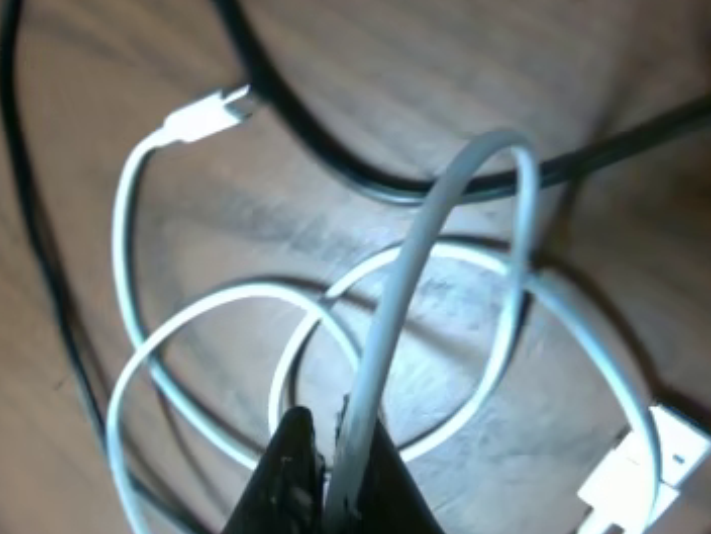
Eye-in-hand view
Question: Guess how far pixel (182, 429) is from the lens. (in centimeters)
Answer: 18.7 cm

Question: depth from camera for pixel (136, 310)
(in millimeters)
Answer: 182 mm

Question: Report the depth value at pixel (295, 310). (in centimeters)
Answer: 16.0 cm

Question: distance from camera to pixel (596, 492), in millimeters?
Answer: 140 mm

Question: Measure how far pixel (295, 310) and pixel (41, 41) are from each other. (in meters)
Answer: 0.104 m

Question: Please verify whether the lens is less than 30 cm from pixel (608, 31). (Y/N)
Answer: Y

